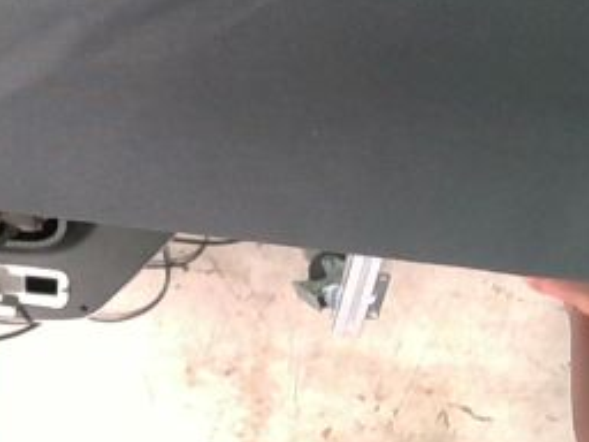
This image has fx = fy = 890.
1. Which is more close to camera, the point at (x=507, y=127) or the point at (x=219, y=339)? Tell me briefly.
the point at (x=507, y=127)
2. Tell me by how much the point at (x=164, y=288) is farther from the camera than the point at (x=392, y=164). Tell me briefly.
by 1.02 m
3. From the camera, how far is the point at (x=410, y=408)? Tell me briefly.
Maybe 1.44 m.
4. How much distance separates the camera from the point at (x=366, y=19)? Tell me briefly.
Roughly 0.21 m from the viewpoint.
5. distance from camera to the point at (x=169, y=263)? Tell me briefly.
1.23 m, roughly.
